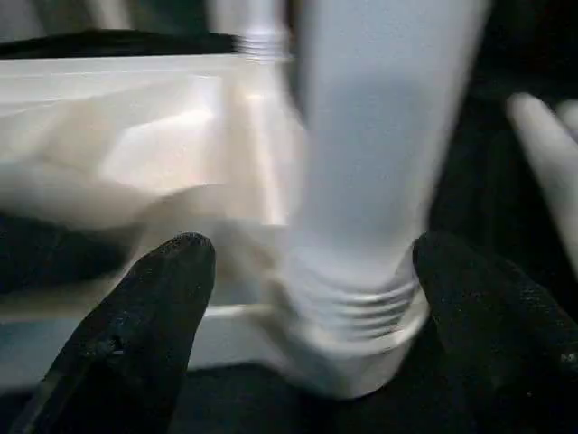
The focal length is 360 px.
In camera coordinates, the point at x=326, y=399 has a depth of 0.164 m.
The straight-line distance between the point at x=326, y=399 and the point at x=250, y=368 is 0.039 m.
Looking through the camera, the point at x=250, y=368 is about 0.174 m away.
